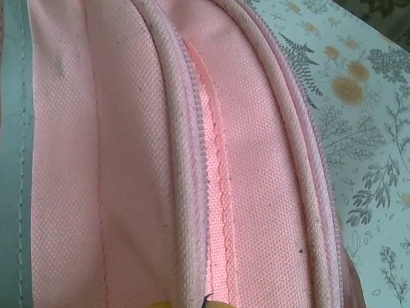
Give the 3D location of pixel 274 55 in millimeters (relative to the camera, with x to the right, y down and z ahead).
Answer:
(20, -28, 114)

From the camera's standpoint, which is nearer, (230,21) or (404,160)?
(230,21)

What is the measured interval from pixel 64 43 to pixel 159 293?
0.07 m

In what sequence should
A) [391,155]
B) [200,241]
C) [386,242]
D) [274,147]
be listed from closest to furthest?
1. [200,241]
2. [274,147]
3. [386,242]
4. [391,155]

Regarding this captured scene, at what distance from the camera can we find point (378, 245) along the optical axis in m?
0.37

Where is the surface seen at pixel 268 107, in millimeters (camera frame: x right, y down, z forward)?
(18, -13, 111)

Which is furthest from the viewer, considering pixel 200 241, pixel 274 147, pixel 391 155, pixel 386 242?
pixel 391 155

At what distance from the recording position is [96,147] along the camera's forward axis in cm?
10.6

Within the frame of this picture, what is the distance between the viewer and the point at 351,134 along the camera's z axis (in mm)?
430

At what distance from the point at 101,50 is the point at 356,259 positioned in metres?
0.33

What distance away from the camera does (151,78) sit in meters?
0.10

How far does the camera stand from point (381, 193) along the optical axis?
0.40 m

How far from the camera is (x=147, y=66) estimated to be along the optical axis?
0.316 feet

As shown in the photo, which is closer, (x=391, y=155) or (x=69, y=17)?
(x=69, y=17)

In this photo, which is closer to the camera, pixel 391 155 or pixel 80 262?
pixel 80 262

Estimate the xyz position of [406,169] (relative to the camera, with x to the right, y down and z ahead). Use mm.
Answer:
(218, 18, 429)

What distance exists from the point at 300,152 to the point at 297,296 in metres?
0.04

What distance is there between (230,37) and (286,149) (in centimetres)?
3.7

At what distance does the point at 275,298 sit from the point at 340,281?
17 mm

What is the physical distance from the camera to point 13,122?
0.11m

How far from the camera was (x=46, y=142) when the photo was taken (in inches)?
4.20

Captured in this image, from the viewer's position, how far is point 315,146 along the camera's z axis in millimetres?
107

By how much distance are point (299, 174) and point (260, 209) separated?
0.55 inches
